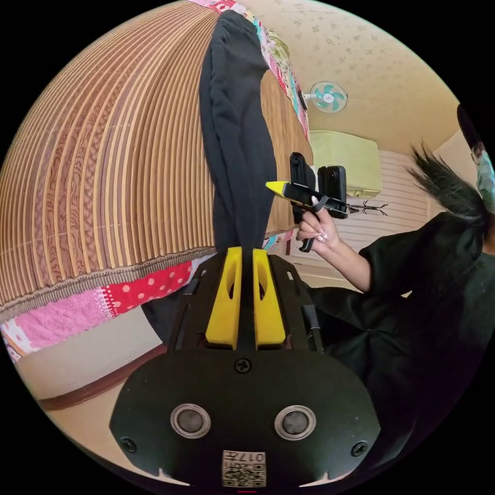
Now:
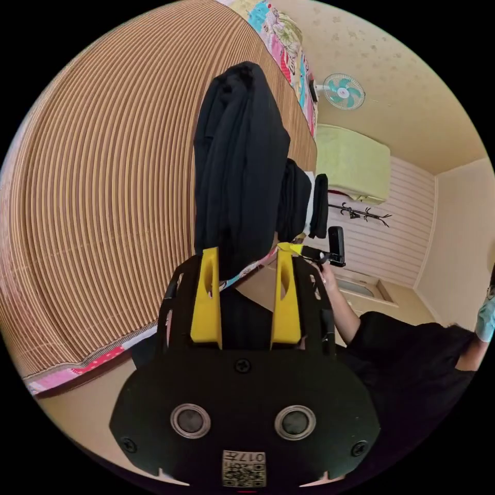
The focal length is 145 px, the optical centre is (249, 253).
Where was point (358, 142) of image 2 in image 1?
[347, 142]
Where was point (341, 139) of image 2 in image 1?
[331, 141]
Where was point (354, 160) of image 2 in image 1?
[346, 158]
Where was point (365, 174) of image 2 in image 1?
[358, 169]
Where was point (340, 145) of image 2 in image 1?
[331, 146]
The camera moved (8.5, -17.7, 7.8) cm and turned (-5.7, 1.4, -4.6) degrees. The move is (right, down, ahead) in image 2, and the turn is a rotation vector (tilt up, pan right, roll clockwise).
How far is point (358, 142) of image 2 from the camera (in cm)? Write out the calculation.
In image 1: (347, 142)
Lens distortion: too large to triangulate
Depth by eye ≈ 127.5 cm
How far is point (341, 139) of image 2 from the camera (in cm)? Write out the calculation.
In image 1: (331, 141)
Lens distortion: too large to triangulate
Depth by eye ≈ 135.3 cm
